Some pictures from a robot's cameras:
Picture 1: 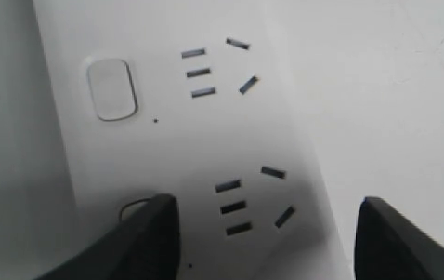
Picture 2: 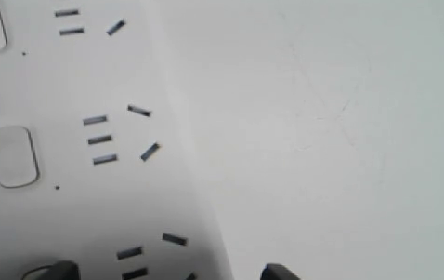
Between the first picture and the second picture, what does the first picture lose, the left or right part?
Right.
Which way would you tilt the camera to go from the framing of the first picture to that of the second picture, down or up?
Up.
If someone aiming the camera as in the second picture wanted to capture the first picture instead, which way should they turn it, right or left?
Left.
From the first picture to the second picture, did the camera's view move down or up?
Up.
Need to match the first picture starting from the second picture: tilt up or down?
Down.
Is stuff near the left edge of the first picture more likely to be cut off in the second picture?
Yes.
